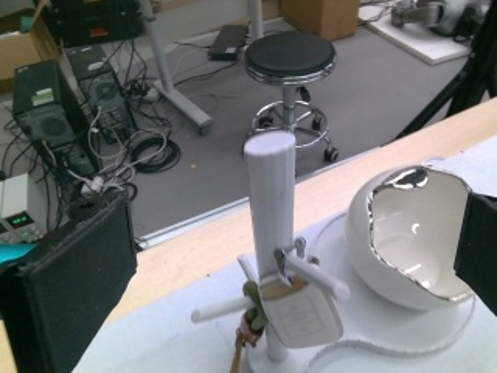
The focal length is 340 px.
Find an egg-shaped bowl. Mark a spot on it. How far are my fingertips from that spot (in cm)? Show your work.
Where the fingertips would meet: at (289, 208), depth ≈ 11.4 cm
Egg-shaped bowl: at (406, 233), depth ≈ 35.8 cm
Ahead = object depth - fingertip depth = 35.8 - 11.4 = 24.4 cm
Right of the fingertips ≈ 14.5 cm
Down from the fingertips ≈ 4.3 cm
Total distance = √(ahead² + right² + down²) = √(24.4² + 14.5² + 4.3²) = 28.7 cm
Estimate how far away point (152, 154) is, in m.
1.516
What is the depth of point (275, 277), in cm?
17.4
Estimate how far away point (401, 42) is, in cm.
203.7
